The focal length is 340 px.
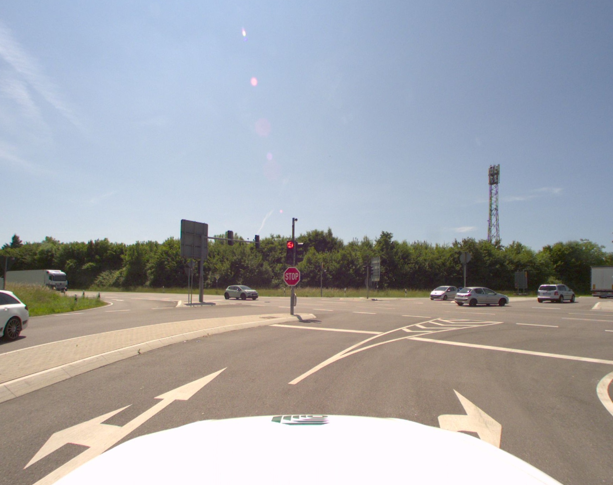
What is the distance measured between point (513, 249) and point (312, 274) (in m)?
40.1

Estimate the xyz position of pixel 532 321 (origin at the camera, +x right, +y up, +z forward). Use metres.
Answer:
(10.49, -3.63, 16.08)

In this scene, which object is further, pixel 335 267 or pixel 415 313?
pixel 335 267

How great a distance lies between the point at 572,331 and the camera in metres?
12.6

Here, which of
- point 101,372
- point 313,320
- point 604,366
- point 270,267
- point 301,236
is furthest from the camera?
point 301,236

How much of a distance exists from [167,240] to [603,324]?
71.1 metres

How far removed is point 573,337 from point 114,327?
15.8 m

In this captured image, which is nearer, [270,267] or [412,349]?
[412,349]

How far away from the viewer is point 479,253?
200ft

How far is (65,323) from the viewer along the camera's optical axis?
12965 millimetres

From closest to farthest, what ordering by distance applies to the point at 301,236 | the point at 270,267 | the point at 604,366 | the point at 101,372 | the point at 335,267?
the point at 101,372, the point at 604,366, the point at 335,267, the point at 270,267, the point at 301,236

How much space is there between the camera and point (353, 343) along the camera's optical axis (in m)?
9.08

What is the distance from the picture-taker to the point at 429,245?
233ft

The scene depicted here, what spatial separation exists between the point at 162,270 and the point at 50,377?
63837mm

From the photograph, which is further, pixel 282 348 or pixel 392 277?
pixel 392 277

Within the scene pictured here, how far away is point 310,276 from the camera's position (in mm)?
59684

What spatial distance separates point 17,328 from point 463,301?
25454 mm

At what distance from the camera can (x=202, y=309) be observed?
21.0 metres

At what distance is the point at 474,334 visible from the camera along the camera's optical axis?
11216 mm

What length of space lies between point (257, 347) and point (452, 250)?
62.4 m

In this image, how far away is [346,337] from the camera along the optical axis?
9973 mm

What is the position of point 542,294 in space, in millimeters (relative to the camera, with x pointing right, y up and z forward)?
(20912, -4634, 30973)

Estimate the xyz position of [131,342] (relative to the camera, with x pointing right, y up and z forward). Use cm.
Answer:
(-423, -237, 792)
